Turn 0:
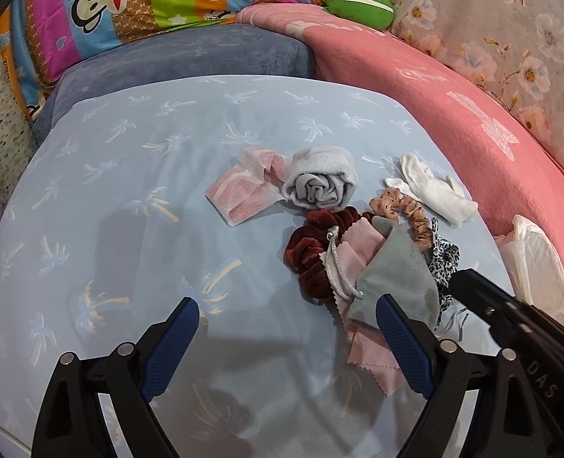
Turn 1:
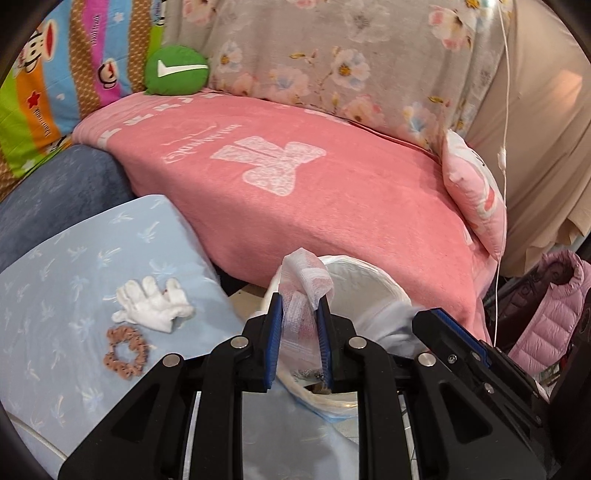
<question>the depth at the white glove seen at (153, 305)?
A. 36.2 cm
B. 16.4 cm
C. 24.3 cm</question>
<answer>C</answer>
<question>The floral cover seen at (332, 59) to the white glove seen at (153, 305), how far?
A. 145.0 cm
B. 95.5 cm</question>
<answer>B</answer>
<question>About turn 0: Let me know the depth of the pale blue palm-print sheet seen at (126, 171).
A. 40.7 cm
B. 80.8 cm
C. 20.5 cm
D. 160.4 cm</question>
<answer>C</answer>
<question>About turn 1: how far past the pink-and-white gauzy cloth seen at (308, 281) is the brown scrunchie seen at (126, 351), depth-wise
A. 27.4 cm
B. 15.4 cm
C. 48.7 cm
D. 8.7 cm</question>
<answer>D</answer>
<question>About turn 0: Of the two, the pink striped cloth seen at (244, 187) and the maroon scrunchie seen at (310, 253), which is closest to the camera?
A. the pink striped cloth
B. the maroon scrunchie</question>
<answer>B</answer>
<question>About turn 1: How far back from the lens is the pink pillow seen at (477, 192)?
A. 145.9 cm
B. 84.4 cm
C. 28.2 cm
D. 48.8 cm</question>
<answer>D</answer>
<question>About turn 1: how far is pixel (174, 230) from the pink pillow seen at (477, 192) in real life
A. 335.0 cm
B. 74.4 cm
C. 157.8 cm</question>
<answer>B</answer>
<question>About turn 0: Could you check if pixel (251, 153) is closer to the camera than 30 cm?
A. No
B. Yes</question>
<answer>B</answer>
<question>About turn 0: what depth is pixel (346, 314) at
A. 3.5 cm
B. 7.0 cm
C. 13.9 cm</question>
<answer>C</answer>
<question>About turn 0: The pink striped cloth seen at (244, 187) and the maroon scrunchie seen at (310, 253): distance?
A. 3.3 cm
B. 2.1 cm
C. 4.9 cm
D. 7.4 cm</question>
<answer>D</answer>
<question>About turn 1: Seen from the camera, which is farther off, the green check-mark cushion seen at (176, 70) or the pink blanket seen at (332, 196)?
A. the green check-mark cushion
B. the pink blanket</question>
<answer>A</answer>
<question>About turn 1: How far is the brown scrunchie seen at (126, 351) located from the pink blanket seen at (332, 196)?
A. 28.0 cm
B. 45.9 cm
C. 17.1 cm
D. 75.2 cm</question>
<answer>B</answer>
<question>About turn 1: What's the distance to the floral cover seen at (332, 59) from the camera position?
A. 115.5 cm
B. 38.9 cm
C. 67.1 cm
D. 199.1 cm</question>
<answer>C</answer>
